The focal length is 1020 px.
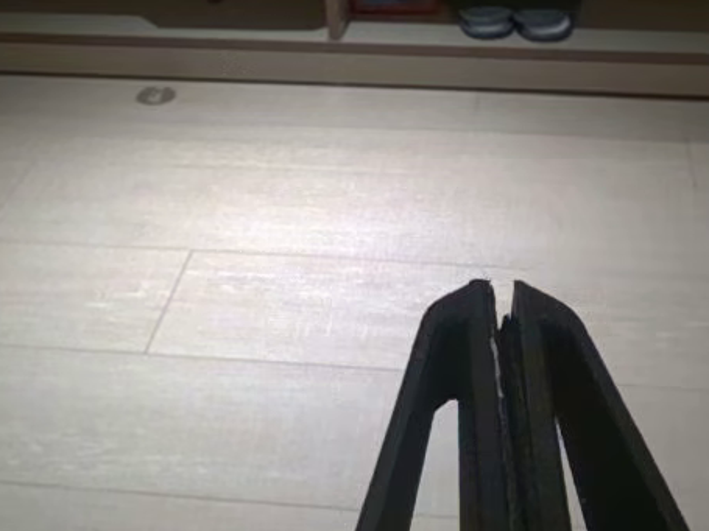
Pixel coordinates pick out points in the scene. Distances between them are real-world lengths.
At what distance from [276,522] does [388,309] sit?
327 millimetres

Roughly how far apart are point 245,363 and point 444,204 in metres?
0.381

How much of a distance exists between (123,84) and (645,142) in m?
0.813

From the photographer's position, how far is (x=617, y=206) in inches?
52.45

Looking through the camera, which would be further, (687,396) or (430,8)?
(430,8)

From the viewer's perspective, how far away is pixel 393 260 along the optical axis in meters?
1.260

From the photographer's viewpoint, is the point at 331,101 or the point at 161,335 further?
the point at 331,101

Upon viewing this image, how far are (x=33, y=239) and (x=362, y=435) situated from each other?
1.831 feet

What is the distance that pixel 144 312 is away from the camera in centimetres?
119.9

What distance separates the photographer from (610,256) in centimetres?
124.8

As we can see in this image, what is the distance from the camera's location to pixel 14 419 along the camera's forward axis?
1071mm

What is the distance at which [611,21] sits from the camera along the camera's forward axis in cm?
160.6

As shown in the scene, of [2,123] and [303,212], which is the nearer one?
[303,212]

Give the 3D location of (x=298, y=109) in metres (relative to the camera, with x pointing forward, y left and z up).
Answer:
(1.564, 0.081, 0.232)

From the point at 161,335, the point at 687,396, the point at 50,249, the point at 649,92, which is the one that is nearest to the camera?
the point at 687,396

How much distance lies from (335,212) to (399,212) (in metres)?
0.084

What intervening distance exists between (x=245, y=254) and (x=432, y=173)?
0.982ft

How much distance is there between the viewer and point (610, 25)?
1.596m

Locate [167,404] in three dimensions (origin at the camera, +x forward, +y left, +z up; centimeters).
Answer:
(107.8, 19.6, -14.7)

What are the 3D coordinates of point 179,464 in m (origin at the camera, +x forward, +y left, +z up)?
(1.008, 0.172, -0.199)

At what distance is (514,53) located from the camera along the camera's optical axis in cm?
155.0

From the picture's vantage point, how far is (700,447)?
0.989 metres

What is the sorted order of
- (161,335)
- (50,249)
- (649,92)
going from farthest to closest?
(649,92) > (50,249) > (161,335)
